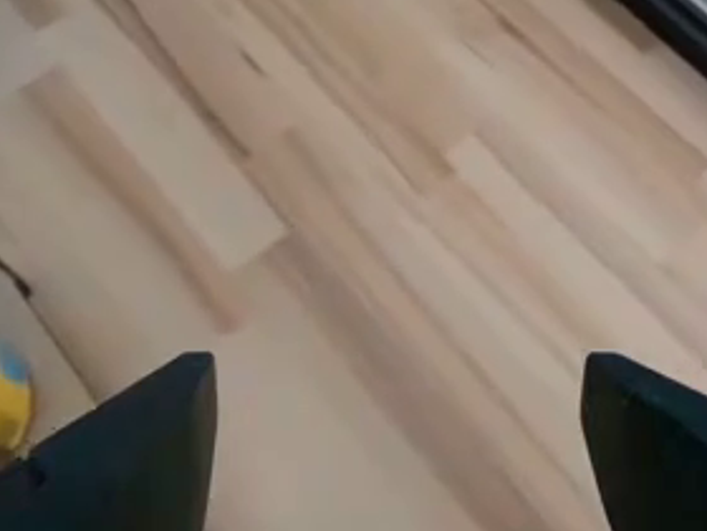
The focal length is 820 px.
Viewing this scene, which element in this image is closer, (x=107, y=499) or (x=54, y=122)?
(x=107, y=499)

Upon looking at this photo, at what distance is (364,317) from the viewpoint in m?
0.445

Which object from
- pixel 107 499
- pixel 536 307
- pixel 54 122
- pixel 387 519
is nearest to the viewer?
pixel 107 499

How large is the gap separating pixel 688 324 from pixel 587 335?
0.055m

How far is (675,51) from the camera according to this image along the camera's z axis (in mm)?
501

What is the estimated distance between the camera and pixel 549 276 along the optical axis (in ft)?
1.488

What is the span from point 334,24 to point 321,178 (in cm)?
10.6

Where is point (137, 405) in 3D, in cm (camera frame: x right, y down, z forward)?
(-2.3, 1.5, 8.8)

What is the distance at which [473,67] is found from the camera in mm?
498

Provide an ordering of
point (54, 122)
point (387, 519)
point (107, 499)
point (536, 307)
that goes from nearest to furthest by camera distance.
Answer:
point (107, 499), point (387, 519), point (536, 307), point (54, 122)

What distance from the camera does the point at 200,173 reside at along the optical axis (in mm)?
473

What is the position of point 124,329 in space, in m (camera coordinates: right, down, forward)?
(-0.123, 0.034, 0.442)

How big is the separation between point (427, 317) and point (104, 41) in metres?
0.262

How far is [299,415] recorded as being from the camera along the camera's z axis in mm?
427

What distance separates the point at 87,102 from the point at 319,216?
15.9cm

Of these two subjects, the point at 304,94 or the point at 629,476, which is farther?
the point at 304,94

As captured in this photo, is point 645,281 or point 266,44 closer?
point 645,281

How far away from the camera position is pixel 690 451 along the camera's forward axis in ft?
0.269

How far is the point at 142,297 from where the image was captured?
17.64 inches

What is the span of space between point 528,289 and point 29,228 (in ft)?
0.920

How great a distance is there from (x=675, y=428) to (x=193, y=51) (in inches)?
18.13

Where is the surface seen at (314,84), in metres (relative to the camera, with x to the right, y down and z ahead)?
(-0.024, -0.109, 0.494)

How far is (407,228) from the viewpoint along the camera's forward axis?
1.517ft
